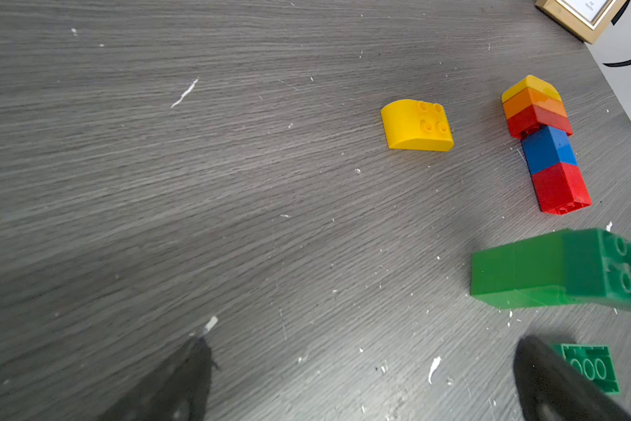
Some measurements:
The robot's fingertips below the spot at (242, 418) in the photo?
No

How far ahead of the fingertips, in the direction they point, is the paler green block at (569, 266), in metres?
0.073 metres

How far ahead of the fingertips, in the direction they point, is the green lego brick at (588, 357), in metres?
0.100 metres

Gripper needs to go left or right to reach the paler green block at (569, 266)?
Right

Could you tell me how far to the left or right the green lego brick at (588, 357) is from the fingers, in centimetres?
Right: 18.0 centimetres

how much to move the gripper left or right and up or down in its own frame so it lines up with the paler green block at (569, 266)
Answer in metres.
Right: 0.116 metres, down: 0.031 metres

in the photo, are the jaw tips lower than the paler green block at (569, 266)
Yes

